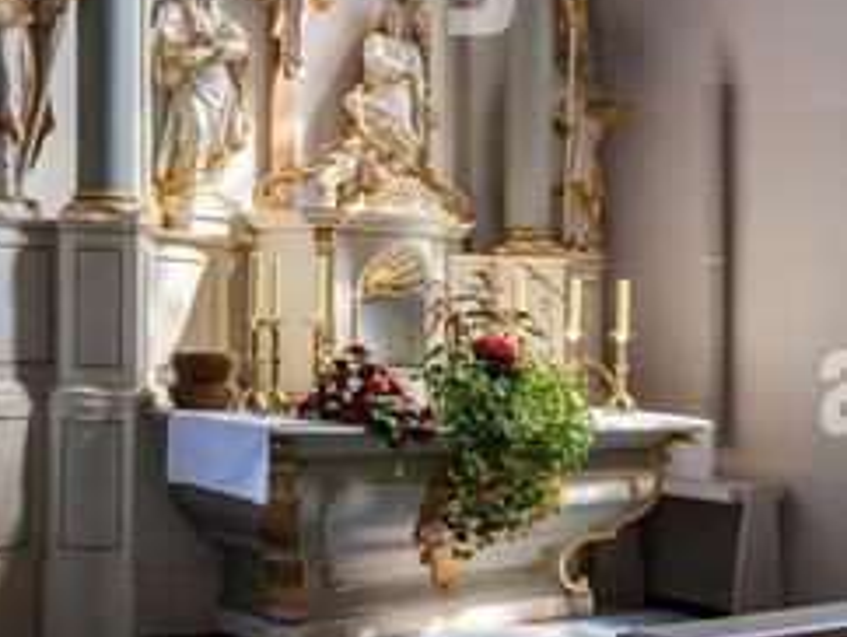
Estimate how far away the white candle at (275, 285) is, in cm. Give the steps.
Endpoints: (274, 256), (274, 321)
Real span: about 26.9 cm
Apparent span = 321 - 256 = 65 px
Focal length: about 2270 px
Distance from the camera = focal length * real span / apparent span = 2270 * 26.9 / 65 = 939.4 cm
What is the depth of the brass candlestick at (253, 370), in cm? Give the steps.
Endpoints: (255, 318), (255, 413)
Real span: about 38.2 cm
Apparent span = 413 - 318 = 95 px
Distance from the camera = focal length * real span / apparent span = 2270 * 38.2 / 95 = 912.8 cm
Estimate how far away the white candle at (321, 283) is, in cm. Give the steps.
Endpoints: (322, 250), (321, 327)
Real span: about 31.3 cm
Apparent span = sqrt((322 - 321)^2 + (327 - 250)^2) = 77 px
Distance from the camera = focal length * real span / apparent span = 2270 * 31.3 / 77 = 922.7 cm
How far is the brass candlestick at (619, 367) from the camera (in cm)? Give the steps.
Endpoints: (627, 337), (621, 413)
Real span: about 33.1 cm
Apparent span = sqrt((627 - 621)^2 + (413 - 337)^2) = 76 px
Distance from the camera = focal length * real span / apparent span = 2270 * 33.1 / 76 = 988.6 cm
